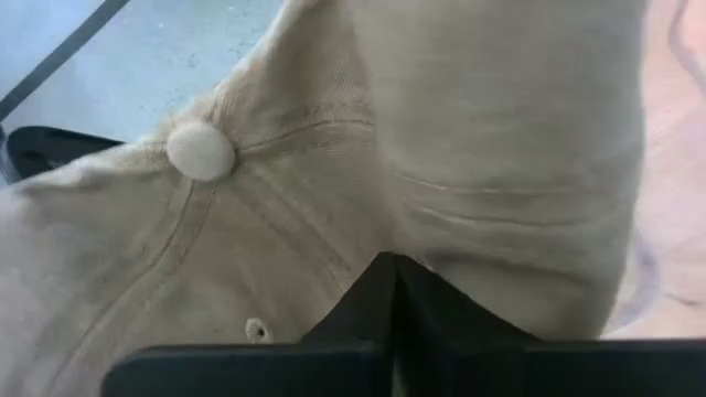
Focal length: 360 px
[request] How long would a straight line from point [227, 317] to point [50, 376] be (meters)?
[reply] 0.076
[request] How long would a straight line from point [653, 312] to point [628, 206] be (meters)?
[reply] 0.050
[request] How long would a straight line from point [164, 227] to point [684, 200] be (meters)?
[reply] 0.219
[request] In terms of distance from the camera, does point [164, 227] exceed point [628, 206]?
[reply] yes
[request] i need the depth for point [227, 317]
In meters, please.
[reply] 0.155
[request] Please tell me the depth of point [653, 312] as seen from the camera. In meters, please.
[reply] 0.144
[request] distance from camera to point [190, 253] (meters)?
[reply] 0.159
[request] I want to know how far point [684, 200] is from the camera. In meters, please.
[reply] 0.143
